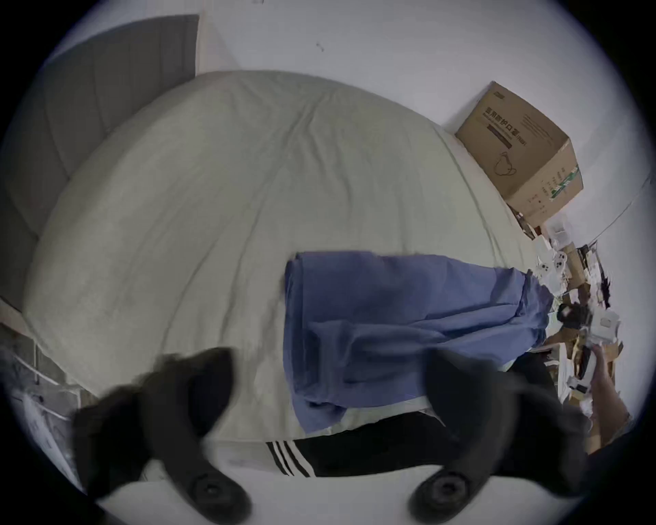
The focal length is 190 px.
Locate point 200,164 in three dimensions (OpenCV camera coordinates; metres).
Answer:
(-0.189, -0.146, 0.222)

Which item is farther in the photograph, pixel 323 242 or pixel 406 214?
pixel 406 214

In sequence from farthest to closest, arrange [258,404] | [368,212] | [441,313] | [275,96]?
[275,96] → [368,212] → [441,313] → [258,404]

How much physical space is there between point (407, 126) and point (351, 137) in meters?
0.378

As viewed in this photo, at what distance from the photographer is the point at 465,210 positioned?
1.234ft

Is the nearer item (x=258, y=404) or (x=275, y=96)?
(x=258, y=404)

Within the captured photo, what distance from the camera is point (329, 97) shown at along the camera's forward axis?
1.594 ft

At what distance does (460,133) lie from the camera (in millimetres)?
849

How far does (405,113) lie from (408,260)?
2.828 ft

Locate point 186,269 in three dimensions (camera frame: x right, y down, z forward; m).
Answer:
(-0.141, 0.006, 0.159)

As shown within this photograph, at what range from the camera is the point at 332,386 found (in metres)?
0.148

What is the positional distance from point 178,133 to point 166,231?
0.835 ft

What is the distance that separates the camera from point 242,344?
0.147m

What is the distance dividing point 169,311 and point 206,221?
0.105 metres

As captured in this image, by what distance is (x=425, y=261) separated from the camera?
241 millimetres

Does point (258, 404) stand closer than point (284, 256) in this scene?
Yes

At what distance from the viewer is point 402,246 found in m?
0.252

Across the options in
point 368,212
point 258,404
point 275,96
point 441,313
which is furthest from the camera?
point 275,96

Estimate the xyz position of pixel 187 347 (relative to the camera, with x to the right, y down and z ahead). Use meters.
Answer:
(-0.123, 0.073, 0.130)

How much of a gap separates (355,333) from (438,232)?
9.12 inches

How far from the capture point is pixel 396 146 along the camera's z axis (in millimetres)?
408

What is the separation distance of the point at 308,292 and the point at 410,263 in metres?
0.137

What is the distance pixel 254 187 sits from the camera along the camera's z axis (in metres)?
0.227
